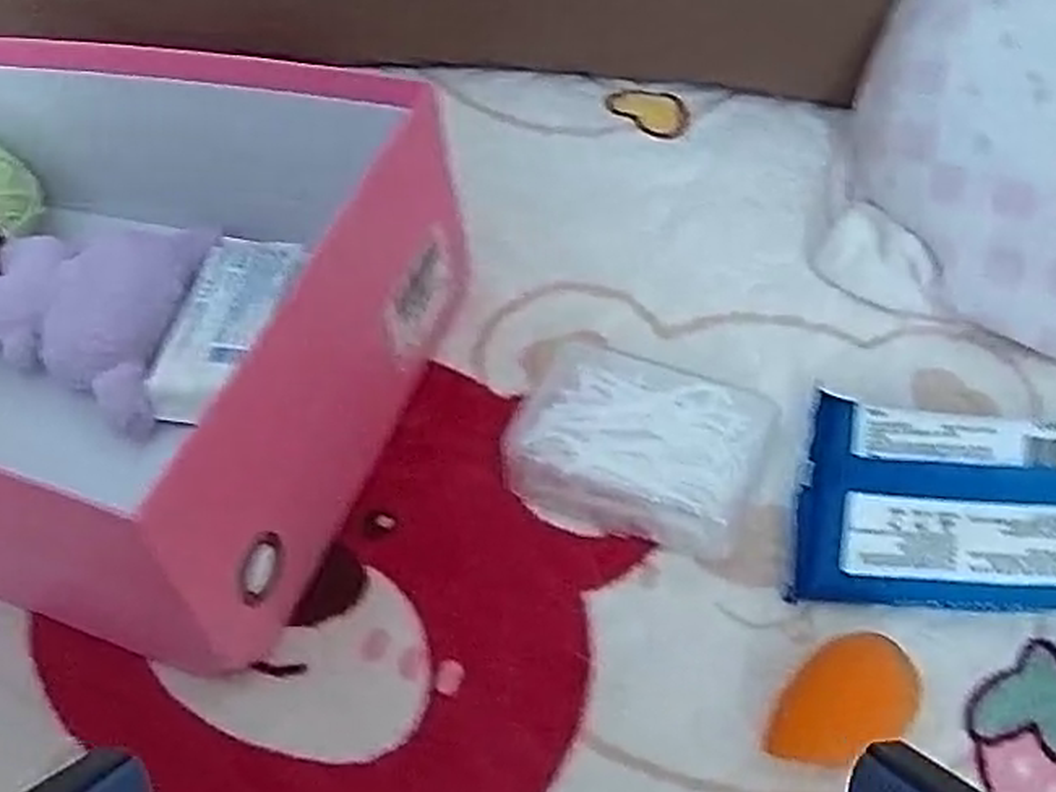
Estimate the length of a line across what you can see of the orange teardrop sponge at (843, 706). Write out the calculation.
Actual size ≈ 4.9 cm
Edges: (788, 762), (901, 649)
Size in the image = √((901 − 788)² + (762 − 649)²) = 160 px
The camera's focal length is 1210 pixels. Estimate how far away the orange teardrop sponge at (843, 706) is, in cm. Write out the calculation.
Depth = focal length × actual size ÷ size in the image = 1210 × 4.9 ÷ 160 = 37.1 cm
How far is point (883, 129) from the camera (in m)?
0.455
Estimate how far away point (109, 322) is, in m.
0.469
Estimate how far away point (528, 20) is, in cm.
53.5
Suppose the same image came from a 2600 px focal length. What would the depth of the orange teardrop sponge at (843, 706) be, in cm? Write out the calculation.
Depth = focal length × actual size ÷ size in the image = 2600 × 4.9 ÷ 160 = 79.6 cm
